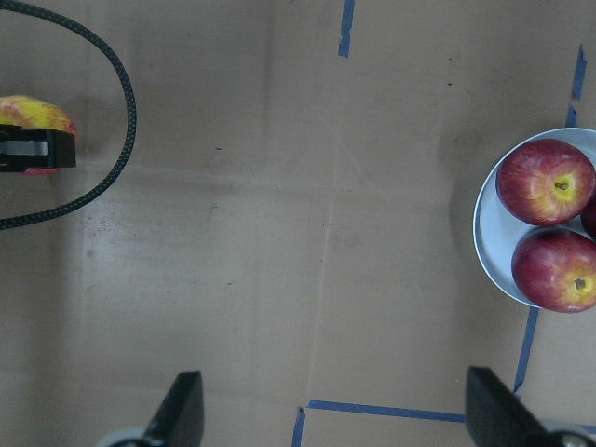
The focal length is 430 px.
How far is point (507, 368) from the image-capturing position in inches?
18.82

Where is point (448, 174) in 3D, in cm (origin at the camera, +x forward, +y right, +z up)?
(44.3, 14.9, 4.7)

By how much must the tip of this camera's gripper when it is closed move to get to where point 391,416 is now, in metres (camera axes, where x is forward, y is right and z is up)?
(0.327, 0.089, -0.162)

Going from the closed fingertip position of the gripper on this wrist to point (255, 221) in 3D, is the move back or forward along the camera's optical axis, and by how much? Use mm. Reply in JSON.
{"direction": "forward", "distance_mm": 290}

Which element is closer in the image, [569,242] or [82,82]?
[569,242]

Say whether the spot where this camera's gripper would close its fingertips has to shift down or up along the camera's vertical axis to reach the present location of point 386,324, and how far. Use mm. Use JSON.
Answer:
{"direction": "down", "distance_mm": 53}

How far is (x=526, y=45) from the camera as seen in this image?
42.3 cm

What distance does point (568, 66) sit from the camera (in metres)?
0.426

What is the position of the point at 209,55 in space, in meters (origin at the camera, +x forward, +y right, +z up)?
(0.423, -0.093, 0.163)

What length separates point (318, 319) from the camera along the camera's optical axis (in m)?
0.468

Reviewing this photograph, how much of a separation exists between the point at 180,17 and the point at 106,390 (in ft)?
1.329

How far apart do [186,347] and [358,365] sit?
0.625ft

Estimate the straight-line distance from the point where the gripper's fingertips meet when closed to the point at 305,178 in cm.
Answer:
30.2

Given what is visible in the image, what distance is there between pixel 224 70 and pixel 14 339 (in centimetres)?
37.0

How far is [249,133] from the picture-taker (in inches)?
17.15

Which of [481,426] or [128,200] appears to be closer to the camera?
[481,426]

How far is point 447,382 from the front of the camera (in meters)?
0.480

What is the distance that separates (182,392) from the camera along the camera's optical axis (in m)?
0.128

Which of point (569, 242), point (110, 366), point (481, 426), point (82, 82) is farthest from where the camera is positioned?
point (110, 366)

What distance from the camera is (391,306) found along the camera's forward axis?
18.33 inches

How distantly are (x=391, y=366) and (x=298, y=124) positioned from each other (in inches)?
11.09

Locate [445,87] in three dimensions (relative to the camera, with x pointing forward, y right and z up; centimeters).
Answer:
(42.9, 14.1, 13.3)

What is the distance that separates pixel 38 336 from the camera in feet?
1.536

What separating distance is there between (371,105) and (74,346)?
40.9cm

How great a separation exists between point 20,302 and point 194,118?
27.5 centimetres

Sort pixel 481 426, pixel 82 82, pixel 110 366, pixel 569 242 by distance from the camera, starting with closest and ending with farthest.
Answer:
1. pixel 481 426
2. pixel 569 242
3. pixel 82 82
4. pixel 110 366

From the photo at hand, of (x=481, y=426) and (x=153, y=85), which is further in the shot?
(x=153, y=85)
